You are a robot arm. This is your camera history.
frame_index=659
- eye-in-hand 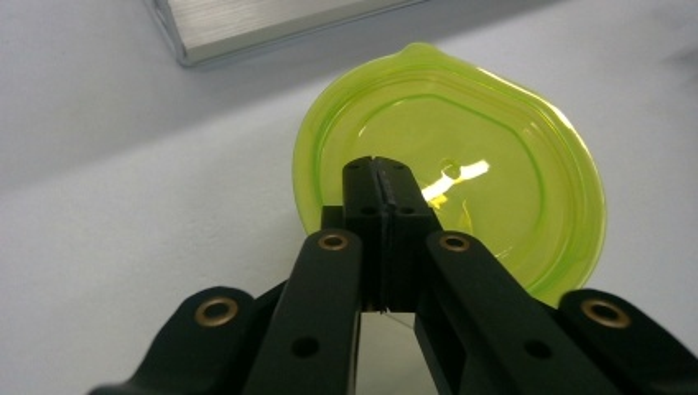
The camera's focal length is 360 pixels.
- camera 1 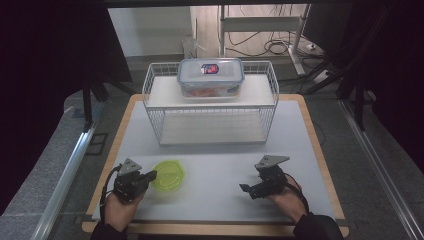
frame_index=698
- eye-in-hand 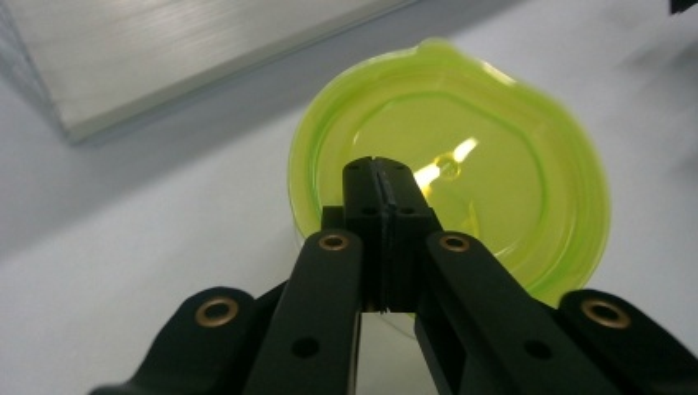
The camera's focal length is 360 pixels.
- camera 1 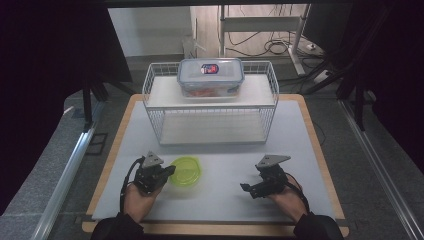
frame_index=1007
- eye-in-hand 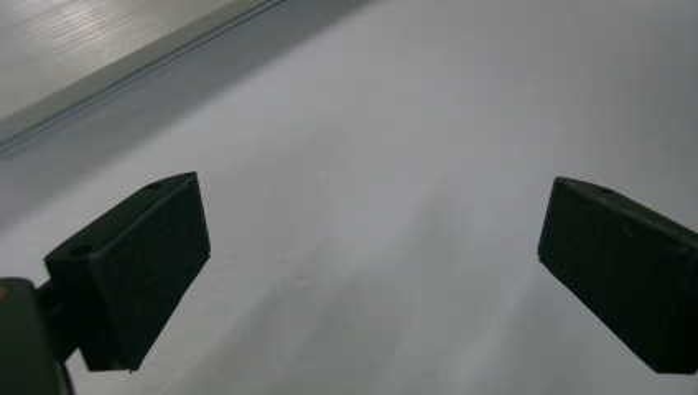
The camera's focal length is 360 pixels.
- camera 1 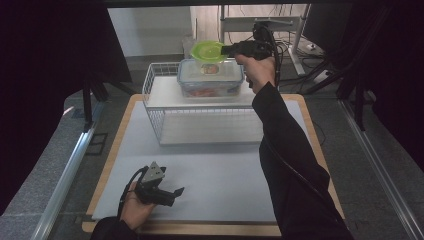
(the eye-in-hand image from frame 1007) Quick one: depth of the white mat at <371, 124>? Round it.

About 0.18 m.

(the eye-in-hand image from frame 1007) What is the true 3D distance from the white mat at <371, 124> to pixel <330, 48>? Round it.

About 0.06 m.

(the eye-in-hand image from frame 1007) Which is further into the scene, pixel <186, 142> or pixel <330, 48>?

Pixel <330, 48>.

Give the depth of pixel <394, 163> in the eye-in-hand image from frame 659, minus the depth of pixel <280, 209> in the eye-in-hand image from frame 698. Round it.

-0.04 m.

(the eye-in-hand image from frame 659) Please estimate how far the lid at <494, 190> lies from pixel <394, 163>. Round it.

About 0.06 m.

